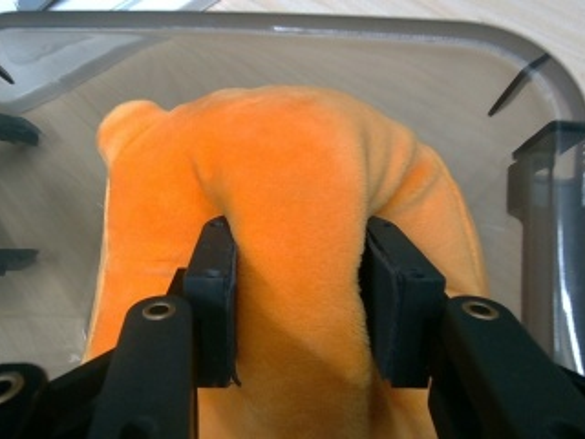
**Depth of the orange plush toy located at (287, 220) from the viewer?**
8.7cm.

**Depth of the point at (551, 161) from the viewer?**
12.2cm.

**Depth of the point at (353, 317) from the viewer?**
8.4cm.

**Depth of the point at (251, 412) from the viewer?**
8.8cm.

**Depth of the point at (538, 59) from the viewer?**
12.4cm.

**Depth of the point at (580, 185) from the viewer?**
12.0cm.

